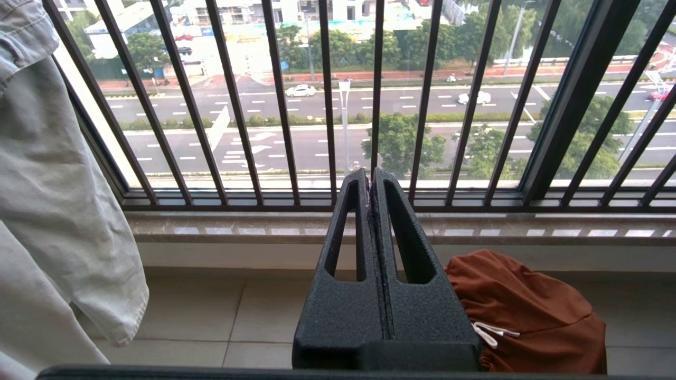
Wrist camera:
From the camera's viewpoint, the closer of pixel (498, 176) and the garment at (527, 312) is the garment at (527, 312).
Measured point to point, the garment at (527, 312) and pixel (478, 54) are 609 millimetres apart.
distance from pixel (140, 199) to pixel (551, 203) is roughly 1387 millimetres
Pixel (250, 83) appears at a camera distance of 900 millimetres.
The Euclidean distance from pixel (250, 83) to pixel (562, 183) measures 1020 millimetres.
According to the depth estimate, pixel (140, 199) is 1209 millimetres from the camera.
